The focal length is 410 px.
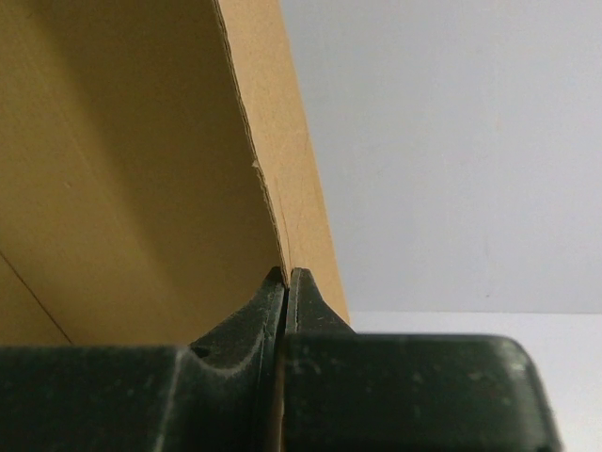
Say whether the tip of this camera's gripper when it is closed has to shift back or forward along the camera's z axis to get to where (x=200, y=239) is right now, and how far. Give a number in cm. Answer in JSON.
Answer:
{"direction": "forward", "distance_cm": 3.4}

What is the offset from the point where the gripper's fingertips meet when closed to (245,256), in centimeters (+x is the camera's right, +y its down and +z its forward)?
(-2.1, -0.4, 3.5)

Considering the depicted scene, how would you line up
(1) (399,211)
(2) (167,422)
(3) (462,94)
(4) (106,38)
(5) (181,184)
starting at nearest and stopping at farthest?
(2) (167,422) → (4) (106,38) → (5) (181,184) → (3) (462,94) → (1) (399,211)

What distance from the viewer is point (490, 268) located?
630mm

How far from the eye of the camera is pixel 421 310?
70.9 centimetres

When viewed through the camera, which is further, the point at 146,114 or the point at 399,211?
the point at 399,211

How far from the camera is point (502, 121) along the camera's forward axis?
51.1 centimetres

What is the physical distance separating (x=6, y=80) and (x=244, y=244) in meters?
0.112

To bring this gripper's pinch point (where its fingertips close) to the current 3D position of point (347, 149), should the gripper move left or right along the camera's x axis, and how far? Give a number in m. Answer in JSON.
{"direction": "right", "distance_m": 0.070}

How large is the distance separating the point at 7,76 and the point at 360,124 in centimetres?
45.6

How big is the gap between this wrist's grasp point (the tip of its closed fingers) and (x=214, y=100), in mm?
70

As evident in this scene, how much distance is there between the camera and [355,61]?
516 millimetres

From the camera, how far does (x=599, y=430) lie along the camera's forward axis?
0.485 metres

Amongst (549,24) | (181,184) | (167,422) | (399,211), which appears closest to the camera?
(167,422)

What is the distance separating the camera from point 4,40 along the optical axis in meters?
0.150

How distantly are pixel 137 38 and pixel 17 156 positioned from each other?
81mm

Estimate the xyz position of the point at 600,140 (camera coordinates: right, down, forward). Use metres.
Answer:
(0.371, -0.106, 0.494)

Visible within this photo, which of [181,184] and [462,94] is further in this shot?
[462,94]

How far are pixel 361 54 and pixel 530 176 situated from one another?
27.8 centimetres

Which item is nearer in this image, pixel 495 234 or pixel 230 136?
pixel 230 136

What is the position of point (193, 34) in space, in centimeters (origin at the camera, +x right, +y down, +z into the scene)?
(-3.7, -6.5, 13.9)

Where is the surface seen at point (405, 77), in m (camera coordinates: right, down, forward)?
(0.133, -0.187, 0.512)

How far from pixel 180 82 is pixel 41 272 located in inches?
5.38

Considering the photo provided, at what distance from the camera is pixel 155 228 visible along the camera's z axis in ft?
0.603

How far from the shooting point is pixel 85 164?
172mm

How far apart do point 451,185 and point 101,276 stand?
491mm

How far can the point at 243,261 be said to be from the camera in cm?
18.6
